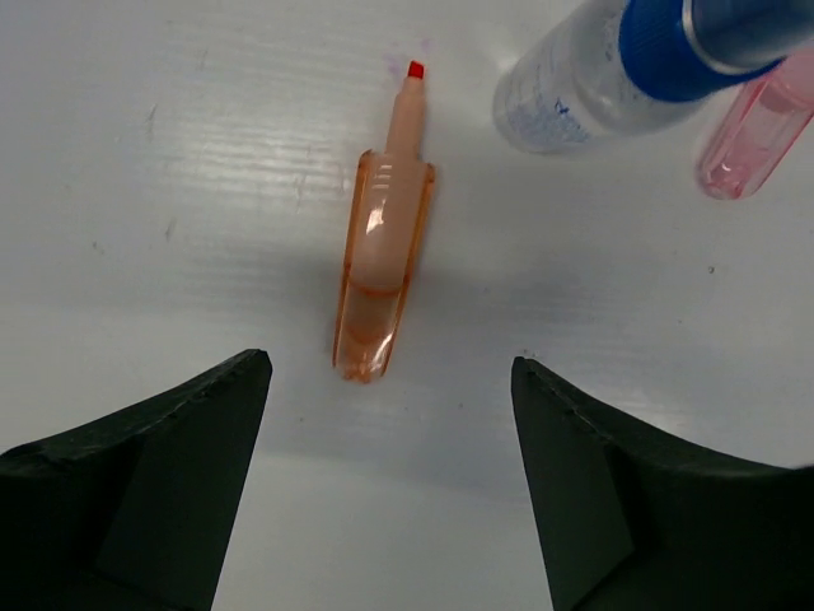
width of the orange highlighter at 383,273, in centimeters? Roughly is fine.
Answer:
Approximately 3 cm.
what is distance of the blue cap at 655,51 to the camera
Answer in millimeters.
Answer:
Approximately 82 mm.
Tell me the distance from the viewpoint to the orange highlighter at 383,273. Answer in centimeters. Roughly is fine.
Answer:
Approximately 18 cm.
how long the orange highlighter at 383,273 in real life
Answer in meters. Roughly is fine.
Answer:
Approximately 0.11 m.
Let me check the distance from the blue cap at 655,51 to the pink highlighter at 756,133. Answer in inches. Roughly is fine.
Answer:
Approximately 5 in.
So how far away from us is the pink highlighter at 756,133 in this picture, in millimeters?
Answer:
Approximately 174 mm.
